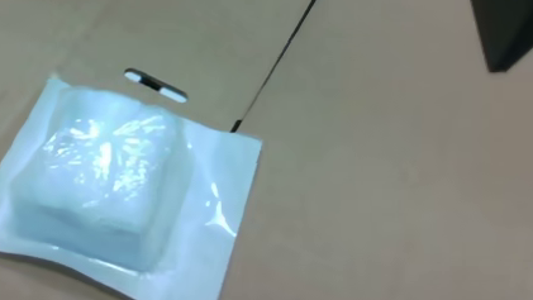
Q: Estimate the actual length of the puffy cotton packet near (115, 189). (in centimeters) Format: JSON
A: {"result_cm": 8.7}
Q: What's the camera's distance to the puffy cotton packet near (115, 189)? (in centimeters) Format: JSON
A: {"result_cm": 25.0}
Q: How wide is the puffy cotton packet near (115, 189), for grasping purposes? (in centimeters) Format: JSON
A: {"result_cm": 5.9}
